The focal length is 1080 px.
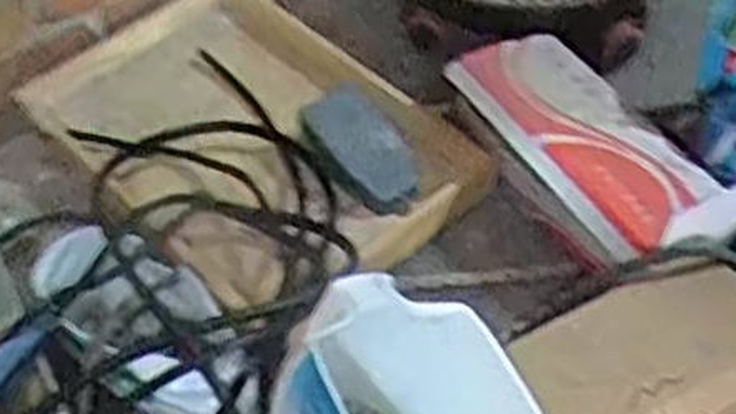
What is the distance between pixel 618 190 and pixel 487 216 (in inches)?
5.39

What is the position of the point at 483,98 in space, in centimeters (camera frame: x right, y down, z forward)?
(9.3, -8.7, 87.1)

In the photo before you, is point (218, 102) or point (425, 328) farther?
point (218, 102)

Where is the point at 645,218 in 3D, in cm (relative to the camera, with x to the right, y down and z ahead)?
(20.1, 0.8, 78.5)

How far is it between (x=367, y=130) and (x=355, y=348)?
0.22m

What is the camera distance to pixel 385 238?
2.920 feet

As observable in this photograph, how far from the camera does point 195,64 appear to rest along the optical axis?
100.5 cm

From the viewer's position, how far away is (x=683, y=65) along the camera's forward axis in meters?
0.93

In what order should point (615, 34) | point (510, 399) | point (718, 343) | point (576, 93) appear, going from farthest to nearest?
point (615, 34), point (576, 93), point (718, 343), point (510, 399)

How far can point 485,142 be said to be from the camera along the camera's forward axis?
2.916ft

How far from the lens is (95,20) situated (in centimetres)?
102.5

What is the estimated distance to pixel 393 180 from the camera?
88.9cm

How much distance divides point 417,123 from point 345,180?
8.6 centimetres

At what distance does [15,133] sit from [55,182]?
0.07 metres

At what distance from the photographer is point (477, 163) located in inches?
35.81

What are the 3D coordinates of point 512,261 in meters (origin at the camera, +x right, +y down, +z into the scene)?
(0.121, 0.046, 0.905)

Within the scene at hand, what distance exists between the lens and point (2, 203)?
962mm

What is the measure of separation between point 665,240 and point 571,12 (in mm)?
241

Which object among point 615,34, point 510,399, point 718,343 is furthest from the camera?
point 615,34

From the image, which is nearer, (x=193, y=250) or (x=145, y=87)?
(x=193, y=250)

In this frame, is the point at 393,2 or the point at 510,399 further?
the point at 393,2

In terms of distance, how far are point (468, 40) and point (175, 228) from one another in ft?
1.11

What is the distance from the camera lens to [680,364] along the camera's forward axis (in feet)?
2.35
